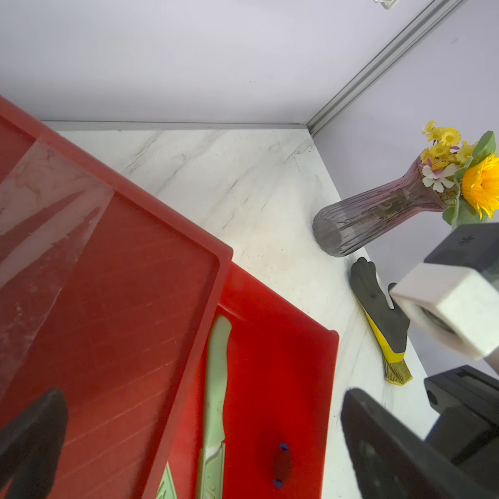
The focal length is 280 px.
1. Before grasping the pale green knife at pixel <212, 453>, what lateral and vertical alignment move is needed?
0.3 centimeters right, 13.6 centimeters down
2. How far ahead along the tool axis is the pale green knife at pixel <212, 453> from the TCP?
5.9 centimeters
